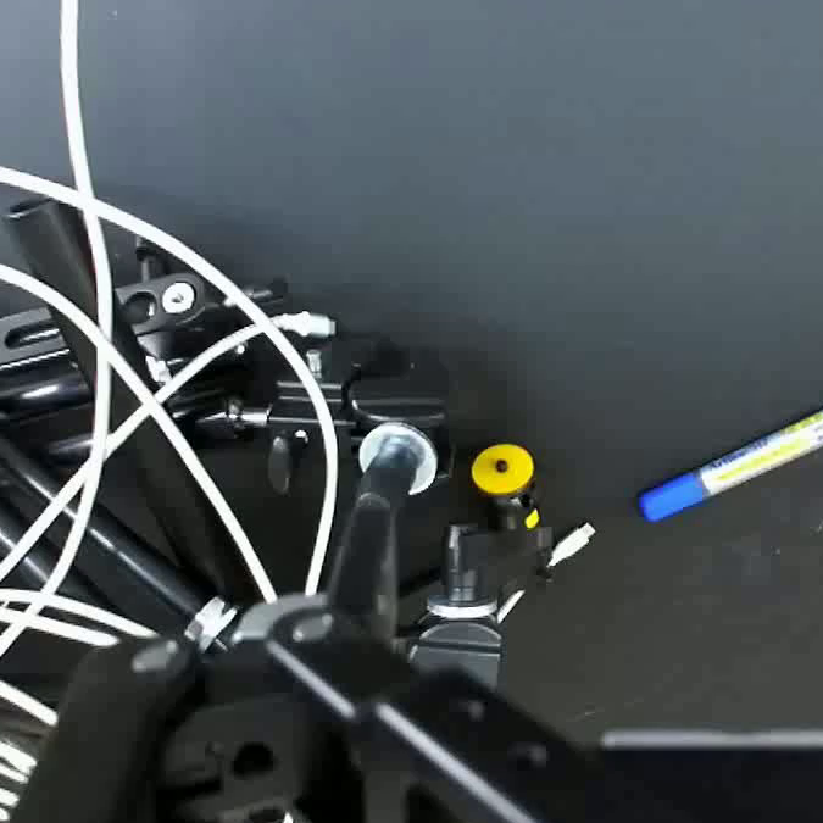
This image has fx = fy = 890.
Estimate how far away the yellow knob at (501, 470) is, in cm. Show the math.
Real size ~ 3.4 cm
Opposite edges: (471, 470), (533, 470)
Size in the image = 533 - 471 = 62 px
Distance from the camera = focal length * real size / size in the image = 890 * 3.4 / 62 = 48.8 cm
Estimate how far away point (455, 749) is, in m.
0.09
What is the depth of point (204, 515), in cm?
43.4
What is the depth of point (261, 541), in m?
0.55
